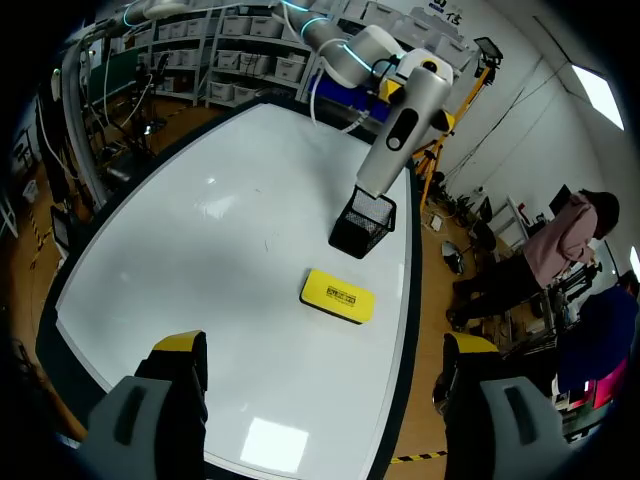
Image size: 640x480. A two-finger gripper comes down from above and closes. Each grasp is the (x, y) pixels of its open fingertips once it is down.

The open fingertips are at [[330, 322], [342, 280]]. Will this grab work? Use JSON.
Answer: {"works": true}

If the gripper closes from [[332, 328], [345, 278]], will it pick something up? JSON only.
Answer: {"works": true}

